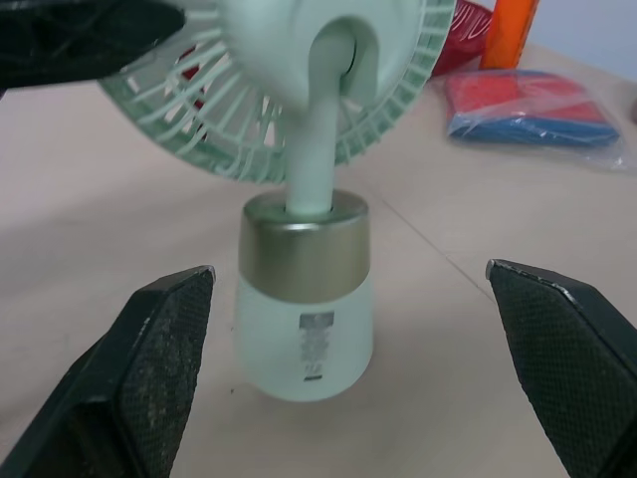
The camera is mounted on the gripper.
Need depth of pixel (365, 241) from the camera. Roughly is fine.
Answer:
It's roughly 16 centimeters from the lens.
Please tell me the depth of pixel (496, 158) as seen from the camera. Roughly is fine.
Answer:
About 37 centimeters from the camera.
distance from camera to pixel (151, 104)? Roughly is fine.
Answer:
13 centimeters, roughly.
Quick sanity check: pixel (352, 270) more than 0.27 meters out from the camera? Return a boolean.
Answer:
false
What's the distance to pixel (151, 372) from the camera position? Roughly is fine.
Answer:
About 6 centimeters from the camera.
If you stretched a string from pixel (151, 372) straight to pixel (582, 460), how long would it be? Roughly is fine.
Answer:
Around 7 centimeters, point to point.
